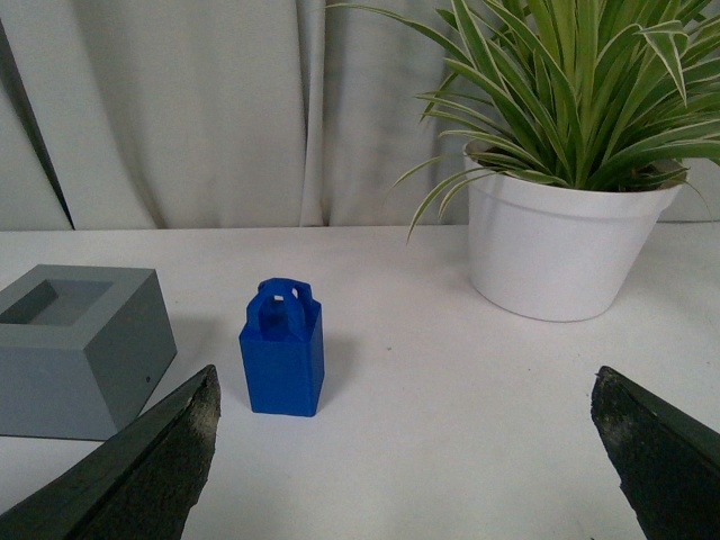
If the green plant switched sides relative to the gripper, would it end up on the camera's left? yes
As the wrist camera sees it, which direction, right or left, takes the gripper away from contact with the green plant? left
